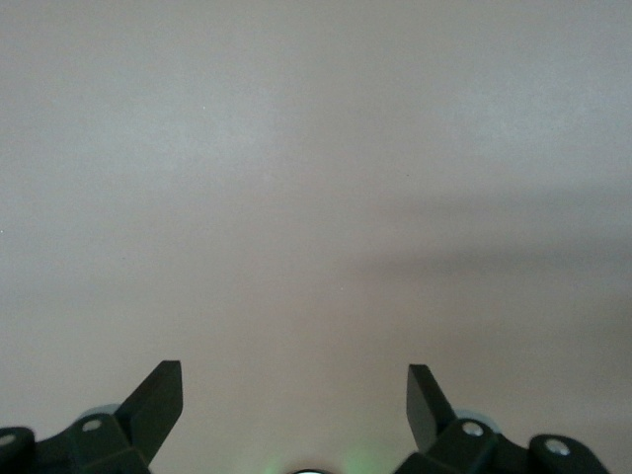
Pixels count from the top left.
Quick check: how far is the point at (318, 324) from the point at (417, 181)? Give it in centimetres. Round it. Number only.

27

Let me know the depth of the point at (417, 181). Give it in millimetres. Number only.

579

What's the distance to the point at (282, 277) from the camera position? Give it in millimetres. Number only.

609

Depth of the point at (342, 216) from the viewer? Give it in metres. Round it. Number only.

0.59

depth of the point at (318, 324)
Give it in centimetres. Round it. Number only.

62

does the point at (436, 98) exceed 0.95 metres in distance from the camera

Nope.

